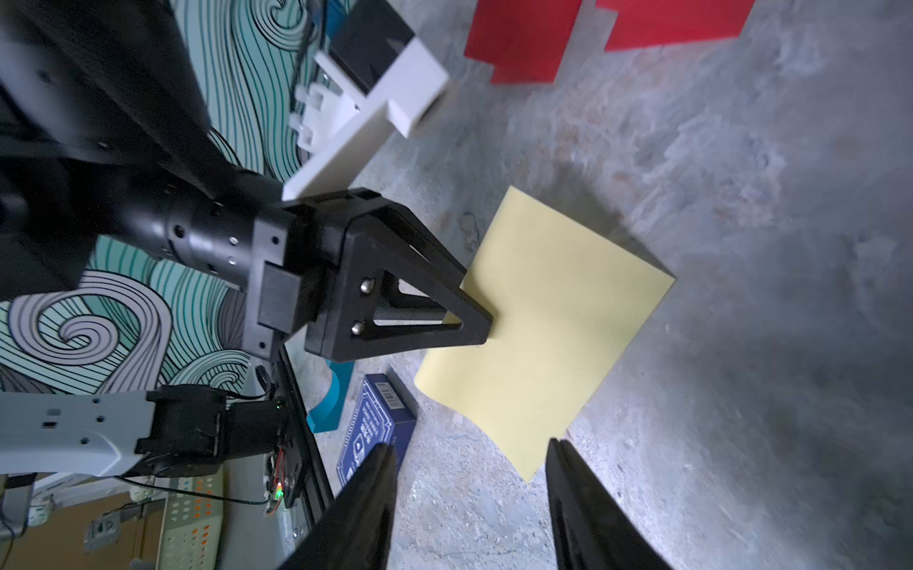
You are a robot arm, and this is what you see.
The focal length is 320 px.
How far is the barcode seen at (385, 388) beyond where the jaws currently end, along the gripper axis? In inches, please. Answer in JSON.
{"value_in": 5.2}
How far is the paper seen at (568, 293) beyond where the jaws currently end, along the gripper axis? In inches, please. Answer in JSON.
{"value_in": 2.8}
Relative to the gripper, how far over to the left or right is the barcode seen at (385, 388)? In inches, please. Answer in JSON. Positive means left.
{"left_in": 2.6}
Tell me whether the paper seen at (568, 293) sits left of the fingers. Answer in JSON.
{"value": false}
